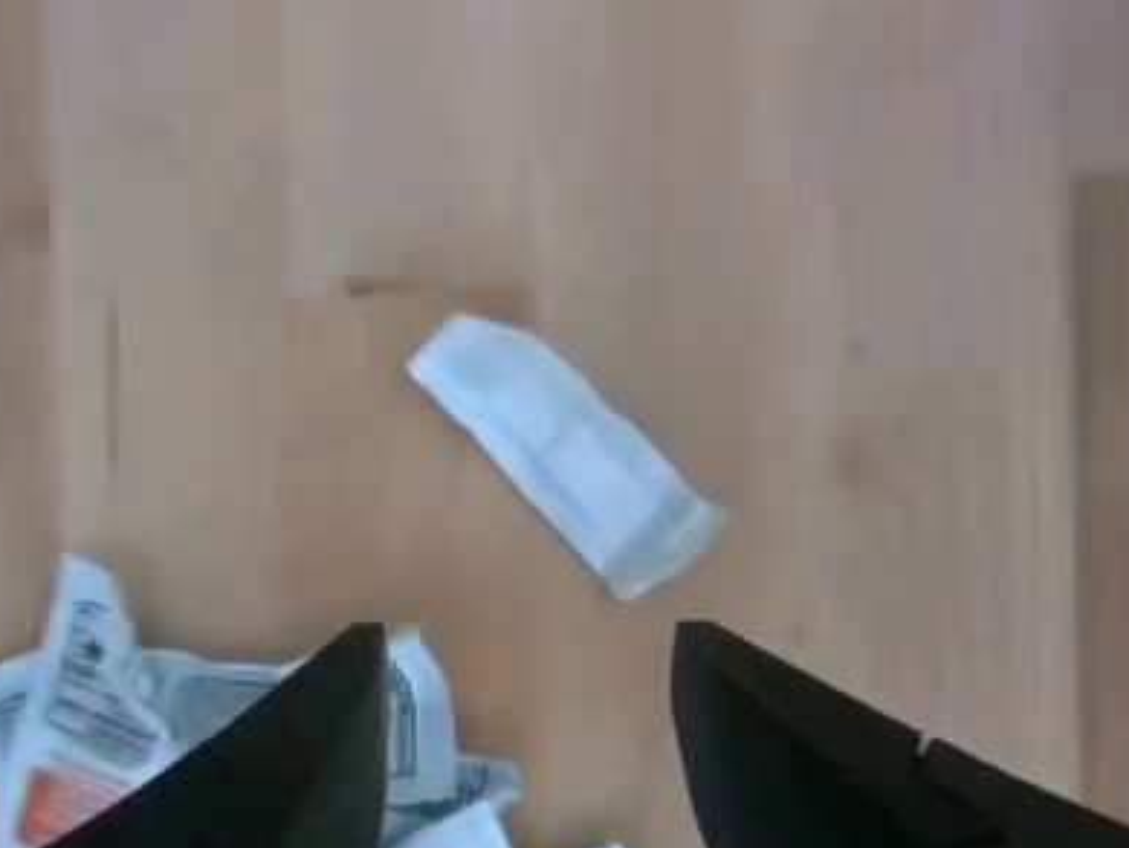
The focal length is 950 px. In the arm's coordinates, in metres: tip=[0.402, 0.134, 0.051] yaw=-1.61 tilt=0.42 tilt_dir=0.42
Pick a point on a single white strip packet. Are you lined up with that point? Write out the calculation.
Single white strip packet: pixel (568, 464)
Spot straight below the gripper: (585, 625)
Offset right in the image ~ -0.002 m
Offset up in the image ~ 0.028 m
Image right, in the arm's axes = (cos(yaw), sin(yaw)) = (cos(-1.61), sin(-1.61)) = (-0.039, -0.999)
Image up, in the arm's axes = (-sin(yaw), cos(yaw)) = (0.999, -0.039)
Move = offset right * image right + offset up * image up = -0.002 * (-0.039, -0.999) + 0.028 * (0.999, -0.039) = (0.028, 0.001) m
New position = tip + move = (0.402, 0.134) + (0.028, 0.001) = (0.430, 0.135) m
Distance to move = sqrt(0.028**2 + 0.001**2) = 0.028 m
Lined up (within 0.02 m)? 0.028 >= 0.02, so no
